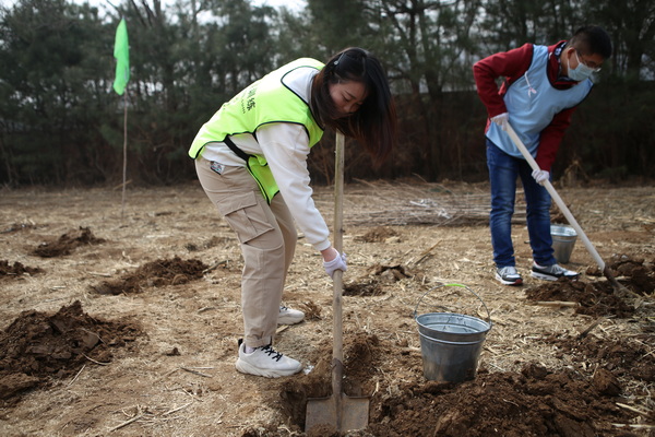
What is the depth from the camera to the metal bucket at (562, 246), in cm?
422.7
